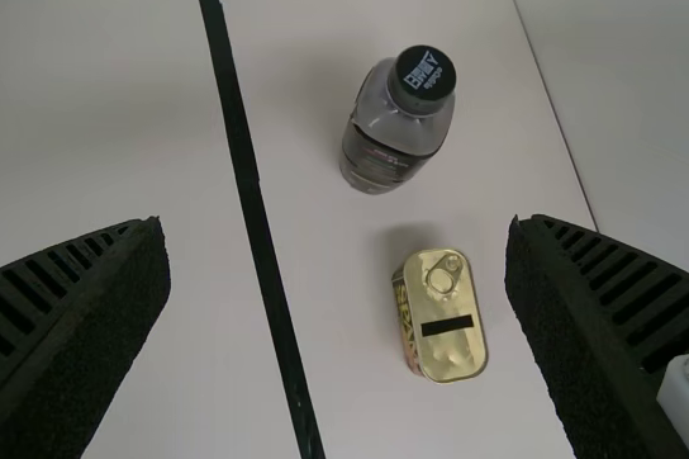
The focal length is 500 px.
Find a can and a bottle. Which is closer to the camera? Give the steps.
Can: at (436, 294), depth ≈ 38.6 cm
Bottle: at (399, 123), depth ≈ 32.1 cm
Compare the depths: 32.1 < 38.6
Closer to the camera: bottle
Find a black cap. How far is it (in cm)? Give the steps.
Pixel: (421, 81)
Endpoints: (406, 111), (437, 50)
Apparent span = sqrt((437 - 406)^2 + (111 - 50)^2) = 68 px
True span ≈ 4.2 cm
Distance from the camera = focal length * true span / apparent span = 500 * 4.2 / 68 = 30.9 cm
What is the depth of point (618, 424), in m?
0.065
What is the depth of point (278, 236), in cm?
42.0
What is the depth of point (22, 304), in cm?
8.0
